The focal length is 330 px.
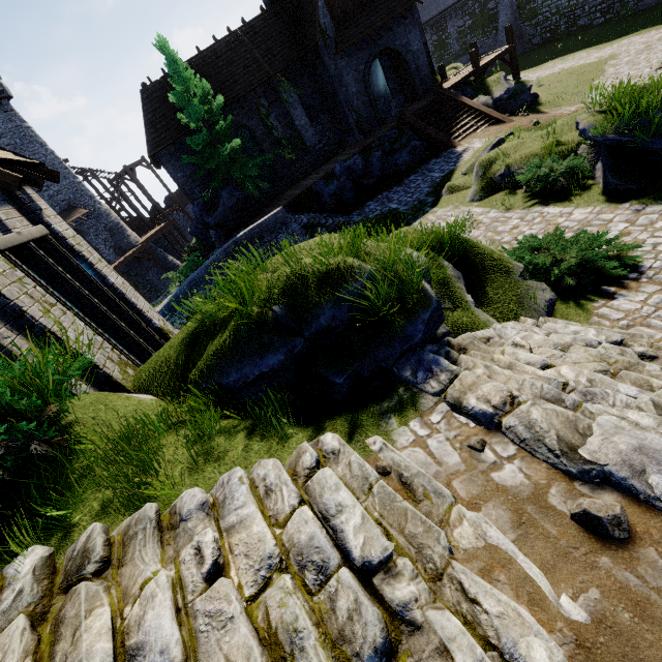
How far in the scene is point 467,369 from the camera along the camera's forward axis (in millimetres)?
4117

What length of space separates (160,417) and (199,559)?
2.18 m

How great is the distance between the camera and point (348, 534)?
8.38 feet

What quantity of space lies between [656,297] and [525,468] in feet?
15.7

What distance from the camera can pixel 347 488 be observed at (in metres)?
2.95

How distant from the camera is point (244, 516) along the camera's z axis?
9.09 feet

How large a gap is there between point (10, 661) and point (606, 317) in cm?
755

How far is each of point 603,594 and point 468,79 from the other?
92.7 feet

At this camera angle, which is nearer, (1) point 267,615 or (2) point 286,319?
(1) point 267,615

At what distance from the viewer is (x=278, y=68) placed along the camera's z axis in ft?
70.2

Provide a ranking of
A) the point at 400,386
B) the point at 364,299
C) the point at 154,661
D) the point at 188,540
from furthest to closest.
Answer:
the point at 364,299 > the point at 400,386 > the point at 188,540 > the point at 154,661

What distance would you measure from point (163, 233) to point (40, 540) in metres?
39.0

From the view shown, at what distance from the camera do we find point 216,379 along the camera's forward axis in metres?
4.71

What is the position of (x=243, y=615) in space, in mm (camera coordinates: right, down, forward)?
(-540, 1761, 2045)

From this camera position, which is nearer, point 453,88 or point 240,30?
point 240,30

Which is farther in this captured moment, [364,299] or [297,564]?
[364,299]

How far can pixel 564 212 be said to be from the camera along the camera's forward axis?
880 centimetres

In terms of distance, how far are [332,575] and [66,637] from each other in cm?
166

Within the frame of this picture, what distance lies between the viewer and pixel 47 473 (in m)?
3.15

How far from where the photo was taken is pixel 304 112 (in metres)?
23.1

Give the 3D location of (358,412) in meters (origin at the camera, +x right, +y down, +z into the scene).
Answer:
(0.34, 1.02, 4.14)

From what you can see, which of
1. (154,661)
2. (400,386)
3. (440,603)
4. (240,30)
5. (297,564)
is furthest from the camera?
(240,30)

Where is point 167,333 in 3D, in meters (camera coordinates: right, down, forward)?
(-4.62, 0.07, 9.34)
